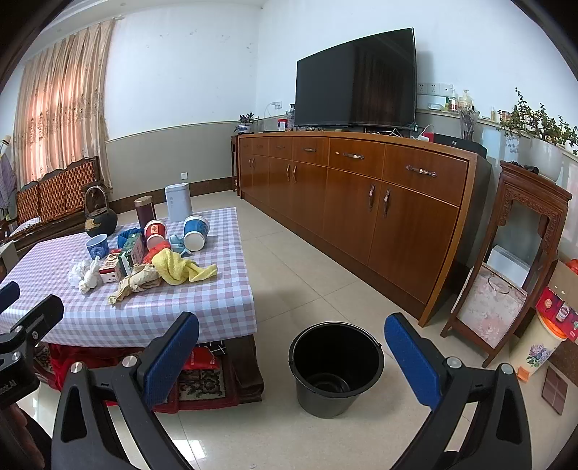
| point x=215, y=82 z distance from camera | 2184 millimeters |
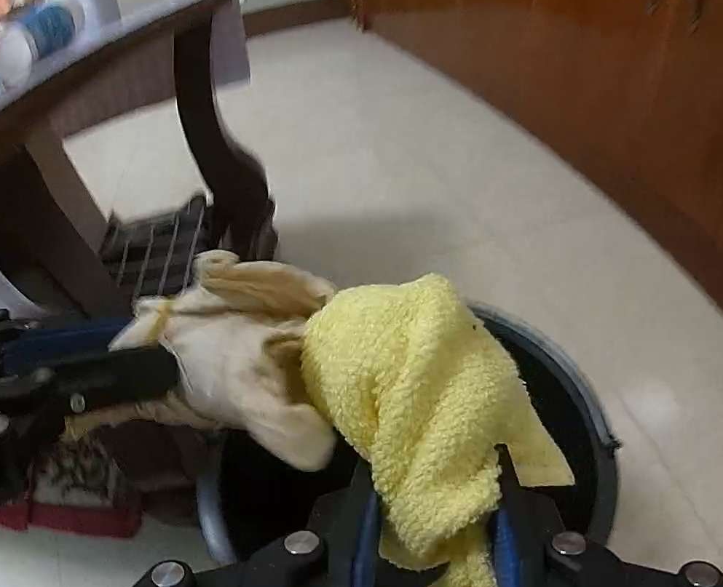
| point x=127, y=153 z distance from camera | 1284 millimeters |
